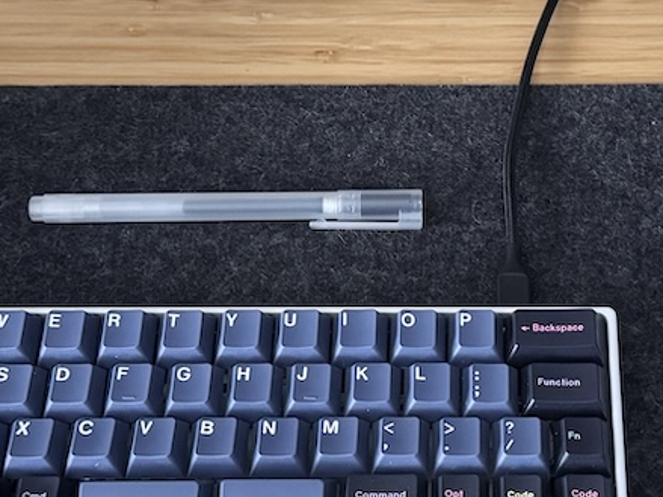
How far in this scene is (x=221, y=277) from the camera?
0.57 metres

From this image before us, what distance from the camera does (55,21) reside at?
646 millimetres

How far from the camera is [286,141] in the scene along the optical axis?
23.6 inches

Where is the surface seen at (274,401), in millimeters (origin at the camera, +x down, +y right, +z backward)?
(56, -20, -517)

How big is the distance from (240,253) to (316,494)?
12cm

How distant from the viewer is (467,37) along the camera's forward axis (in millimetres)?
619

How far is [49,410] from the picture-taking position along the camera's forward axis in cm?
53

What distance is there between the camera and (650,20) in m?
0.61

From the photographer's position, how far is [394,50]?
620 mm

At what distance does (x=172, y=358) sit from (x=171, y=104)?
14 centimetres

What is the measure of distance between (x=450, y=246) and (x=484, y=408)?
8 cm

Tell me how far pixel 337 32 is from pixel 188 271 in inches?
5.4

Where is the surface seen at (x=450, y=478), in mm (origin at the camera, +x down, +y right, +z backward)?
(83, 44, -495)

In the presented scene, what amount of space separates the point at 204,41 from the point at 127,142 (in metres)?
0.06

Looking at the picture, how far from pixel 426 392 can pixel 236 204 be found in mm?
124

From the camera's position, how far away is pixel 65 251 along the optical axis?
1.92ft

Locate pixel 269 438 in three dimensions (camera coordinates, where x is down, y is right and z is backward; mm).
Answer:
(69, -22, -510)

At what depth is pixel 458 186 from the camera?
0.58 metres
